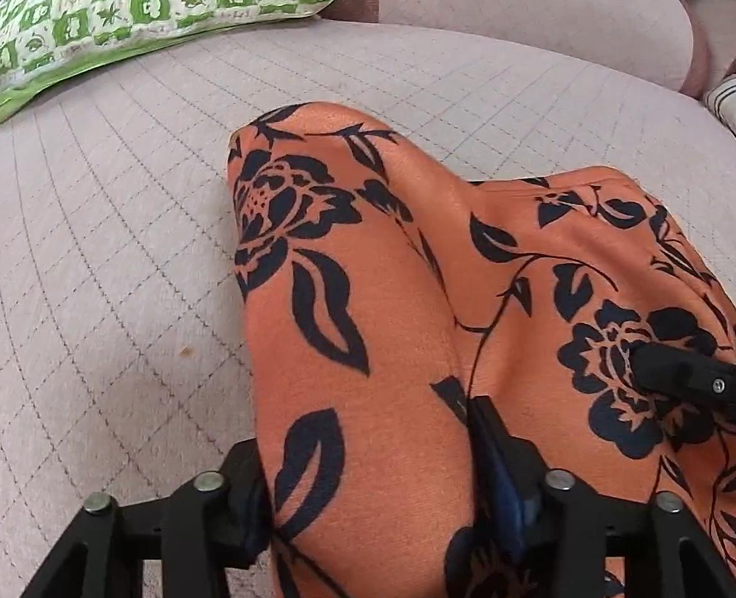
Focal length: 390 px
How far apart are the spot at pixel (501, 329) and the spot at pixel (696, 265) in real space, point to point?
113 mm
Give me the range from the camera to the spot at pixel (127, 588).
50 mm
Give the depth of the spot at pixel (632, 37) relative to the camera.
451 mm
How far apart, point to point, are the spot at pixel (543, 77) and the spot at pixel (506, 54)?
67 mm
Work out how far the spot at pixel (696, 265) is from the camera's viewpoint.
135 mm
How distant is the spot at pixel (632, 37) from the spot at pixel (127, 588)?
834 mm
